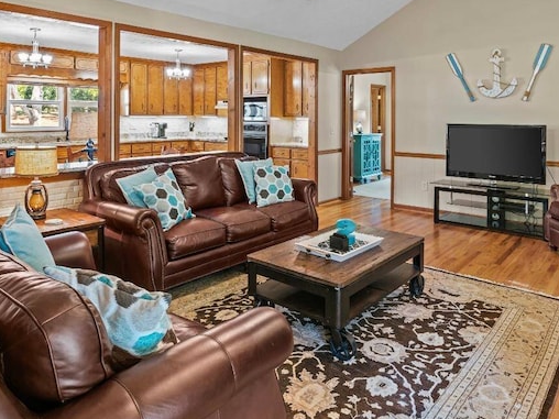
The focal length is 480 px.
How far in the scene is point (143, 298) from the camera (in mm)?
1475

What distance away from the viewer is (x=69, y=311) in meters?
1.16

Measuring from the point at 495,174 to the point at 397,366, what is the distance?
4.12 m

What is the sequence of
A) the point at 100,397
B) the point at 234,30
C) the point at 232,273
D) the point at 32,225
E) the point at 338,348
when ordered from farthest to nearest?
the point at 234,30 > the point at 232,273 > the point at 338,348 > the point at 32,225 > the point at 100,397

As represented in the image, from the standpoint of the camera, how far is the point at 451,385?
2500 millimetres

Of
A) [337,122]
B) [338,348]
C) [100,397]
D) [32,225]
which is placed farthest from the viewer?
[337,122]

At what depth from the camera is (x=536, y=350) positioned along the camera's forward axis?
2898 millimetres

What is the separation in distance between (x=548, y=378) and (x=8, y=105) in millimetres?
7651

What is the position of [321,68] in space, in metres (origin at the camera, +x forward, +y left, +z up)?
(7.42, -0.64, 2.15)

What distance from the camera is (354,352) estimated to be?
2.79m

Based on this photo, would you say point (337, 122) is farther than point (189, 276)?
Yes

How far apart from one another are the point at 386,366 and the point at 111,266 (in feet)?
7.41

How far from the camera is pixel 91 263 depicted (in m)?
2.73

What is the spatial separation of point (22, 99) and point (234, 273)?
208 inches

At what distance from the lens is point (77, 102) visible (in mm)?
8122

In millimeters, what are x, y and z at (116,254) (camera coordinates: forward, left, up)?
(3717, 1284, -355)

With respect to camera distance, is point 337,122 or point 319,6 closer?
point 319,6

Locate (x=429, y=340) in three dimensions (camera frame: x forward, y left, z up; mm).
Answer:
(3012, -929, -812)

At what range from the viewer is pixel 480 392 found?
244 centimetres

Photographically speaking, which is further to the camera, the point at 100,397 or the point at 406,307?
the point at 406,307

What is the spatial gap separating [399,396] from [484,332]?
1042 millimetres

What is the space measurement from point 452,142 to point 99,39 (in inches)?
175

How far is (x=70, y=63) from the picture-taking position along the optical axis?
7.87 meters
